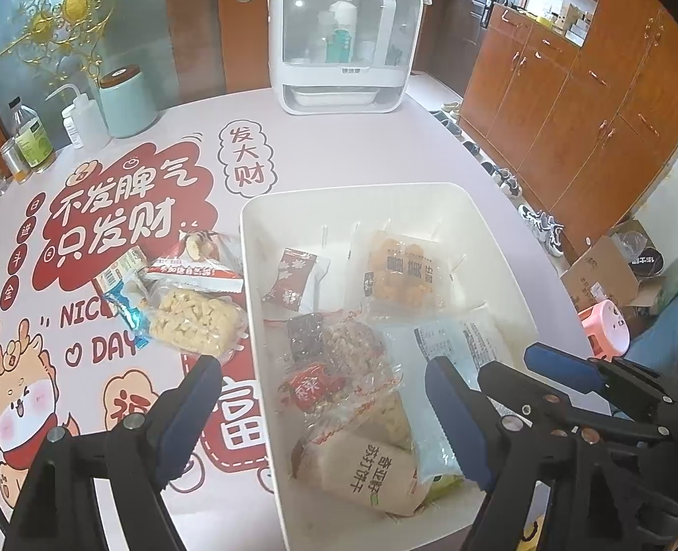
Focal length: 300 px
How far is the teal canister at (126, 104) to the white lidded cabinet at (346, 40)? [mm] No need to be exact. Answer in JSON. {"answer_mm": 413}
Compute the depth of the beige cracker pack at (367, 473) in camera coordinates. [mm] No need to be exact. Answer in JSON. {"answer_mm": 212}
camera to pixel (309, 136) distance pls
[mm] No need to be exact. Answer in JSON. {"answer_mm": 470}
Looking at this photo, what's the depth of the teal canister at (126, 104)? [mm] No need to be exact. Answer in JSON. {"answer_mm": 390}
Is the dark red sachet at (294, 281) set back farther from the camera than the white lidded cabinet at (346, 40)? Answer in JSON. {"answer": false}
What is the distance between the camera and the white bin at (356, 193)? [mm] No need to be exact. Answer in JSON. {"answer_mm": 294}
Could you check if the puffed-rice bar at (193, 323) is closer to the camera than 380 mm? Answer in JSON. {"answer": true}
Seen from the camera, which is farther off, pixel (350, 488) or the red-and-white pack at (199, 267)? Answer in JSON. {"answer": "red-and-white pack at (199, 267)"}
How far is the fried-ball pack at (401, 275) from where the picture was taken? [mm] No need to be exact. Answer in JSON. {"answer_mm": 290}
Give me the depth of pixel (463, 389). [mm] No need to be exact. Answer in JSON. {"answer_mm": 90}
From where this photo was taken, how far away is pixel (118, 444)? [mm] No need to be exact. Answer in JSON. {"answer_mm": 57}
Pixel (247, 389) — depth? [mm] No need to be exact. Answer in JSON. {"answer_mm": 260}
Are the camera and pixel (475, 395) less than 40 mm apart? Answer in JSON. {"answer": false}
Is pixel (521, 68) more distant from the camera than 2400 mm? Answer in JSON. {"answer": false}
